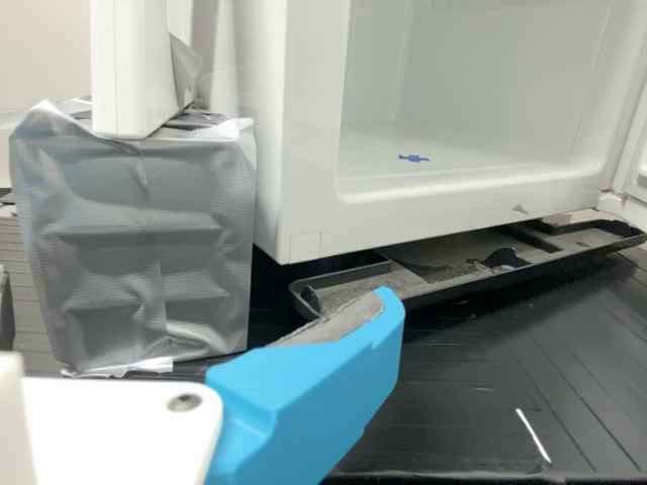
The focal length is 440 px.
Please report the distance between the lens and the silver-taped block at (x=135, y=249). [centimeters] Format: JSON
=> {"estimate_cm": 20.2}
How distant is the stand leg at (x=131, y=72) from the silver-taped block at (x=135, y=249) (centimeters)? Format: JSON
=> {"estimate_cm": 7.6}
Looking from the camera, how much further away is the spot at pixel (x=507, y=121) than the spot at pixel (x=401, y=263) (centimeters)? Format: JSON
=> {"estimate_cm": 11.7}
